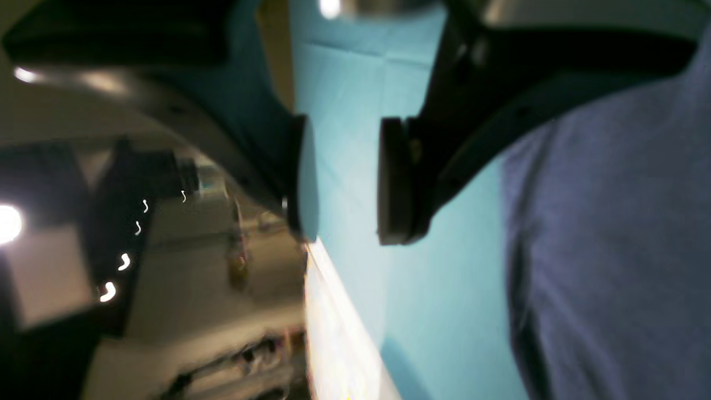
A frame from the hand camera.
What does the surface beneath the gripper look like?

It is a flat, light blue-teal surface.

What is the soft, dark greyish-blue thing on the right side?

It is a piece of dark greyish-blue cloth.

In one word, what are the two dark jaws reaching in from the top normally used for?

Gripping

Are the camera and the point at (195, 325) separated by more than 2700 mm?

yep

